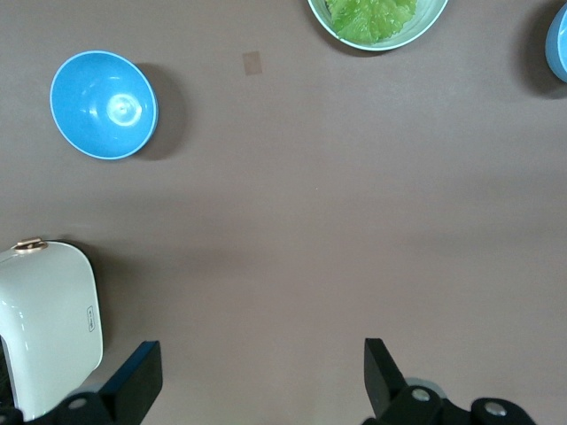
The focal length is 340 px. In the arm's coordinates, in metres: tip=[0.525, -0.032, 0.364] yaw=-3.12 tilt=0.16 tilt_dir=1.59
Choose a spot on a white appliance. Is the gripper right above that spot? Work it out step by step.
White appliance: at (50, 318)
Spot straight below the gripper: (279, 197)
Gap right in the picture ≈ -0.298 m
Gap up in the picture ≈ -0.129 m
Picture right, in the arm's axes = (cos(yaw), sin(yaw)) = (cos(-3.12), sin(-3.12)) = (-1.000, -0.022)
Picture up, in the arm's axes = (-sin(yaw), cos(yaw)) = (0.022, -1.000)
Move = gap right · picture right + gap up · picture up = -0.298 · (-1.000, -0.022) + (-0.129) · (0.022, -1.000) = (0.295, 0.136) m
New position = tip + move = (0.525, -0.032) + (0.295, 0.136) = (0.820, 0.104) m
Length of the move = √(0.295² + 0.136²) = 0.325 m
Lined up (within 0.02 m)? 0.325 ≥ 0.02, so no
